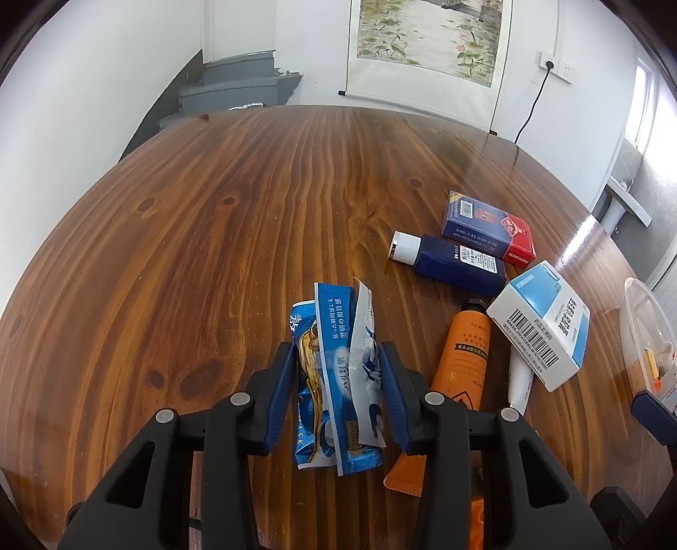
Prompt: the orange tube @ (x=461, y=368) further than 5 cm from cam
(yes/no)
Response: Yes

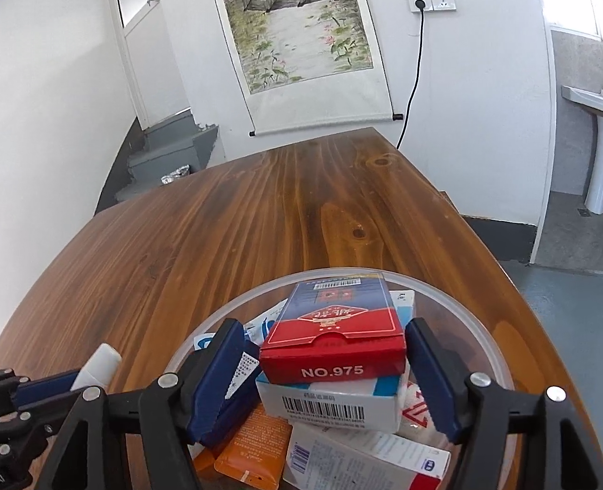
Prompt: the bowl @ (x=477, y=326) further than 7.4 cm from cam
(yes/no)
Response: Yes

